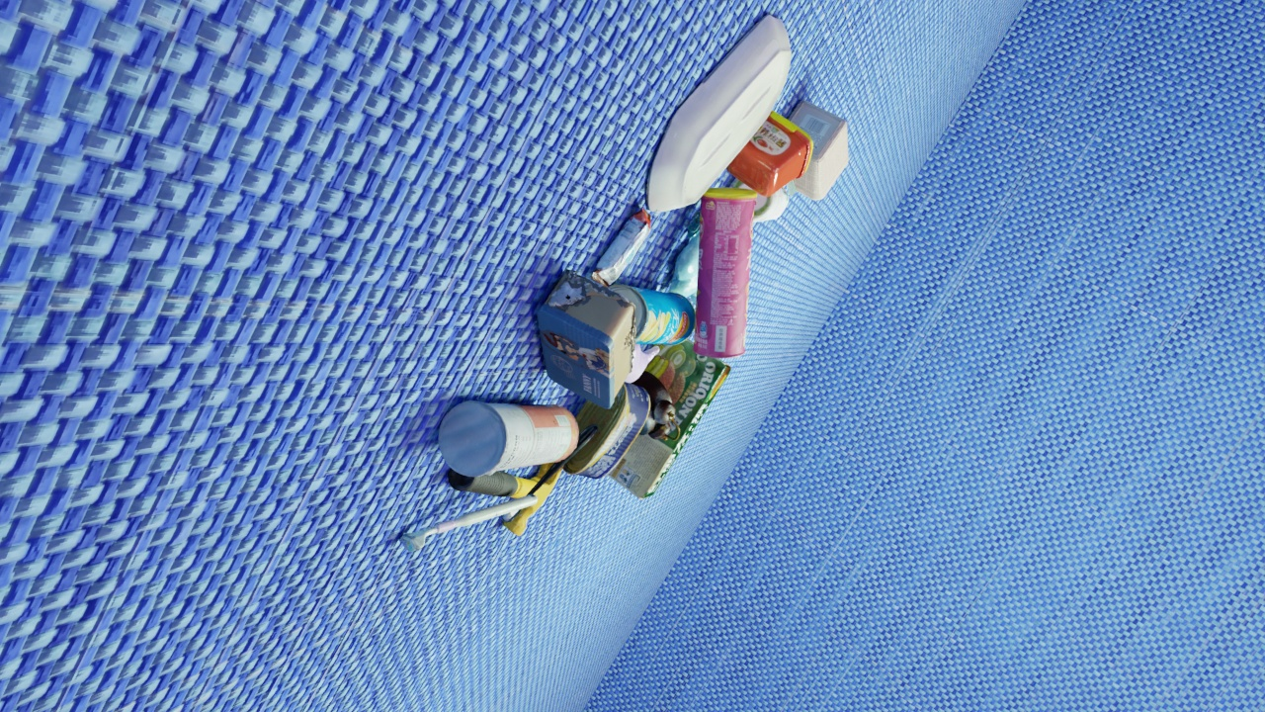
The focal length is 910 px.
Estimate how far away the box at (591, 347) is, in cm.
96.1
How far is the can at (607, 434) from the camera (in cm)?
119.8
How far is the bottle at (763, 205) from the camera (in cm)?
130.1
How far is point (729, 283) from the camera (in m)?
1.122
